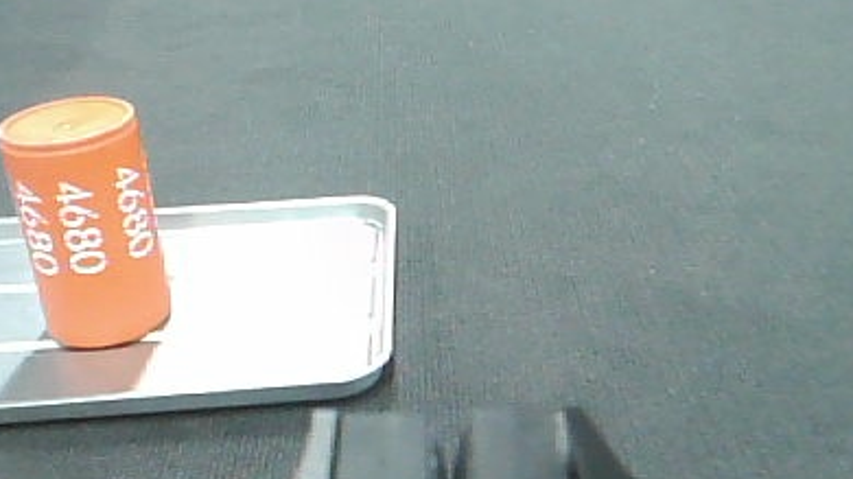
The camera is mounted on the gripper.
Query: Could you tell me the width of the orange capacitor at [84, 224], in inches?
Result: Close to 1.7 in.
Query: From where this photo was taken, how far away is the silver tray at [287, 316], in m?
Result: 0.410 m, roughly.
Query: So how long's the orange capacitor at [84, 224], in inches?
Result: Estimated 3.6 in.
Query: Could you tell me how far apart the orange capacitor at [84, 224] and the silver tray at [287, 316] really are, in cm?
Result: roughly 8.2 cm
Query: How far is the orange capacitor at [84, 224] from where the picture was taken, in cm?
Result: I'd estimate 37.6 cm.
